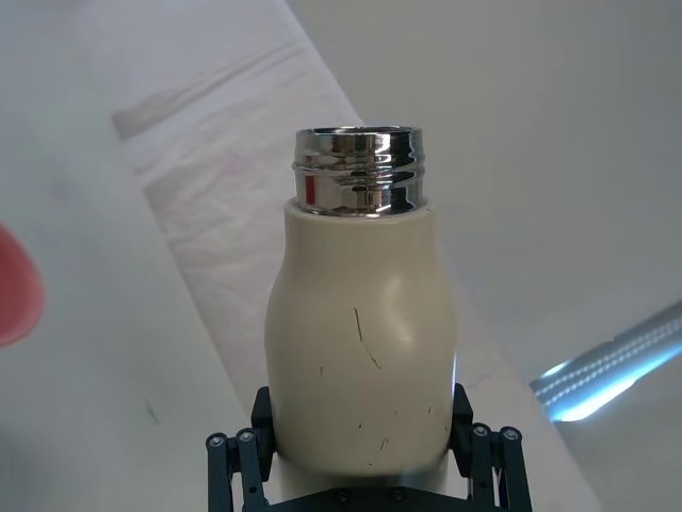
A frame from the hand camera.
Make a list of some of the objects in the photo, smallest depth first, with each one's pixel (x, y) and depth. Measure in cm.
- red plastic object: [21, 287]; 17.4 cm
- white cloth: [210, 98]; 63.0 cm
- metallic tube: [575, 388]; 69.2 cm

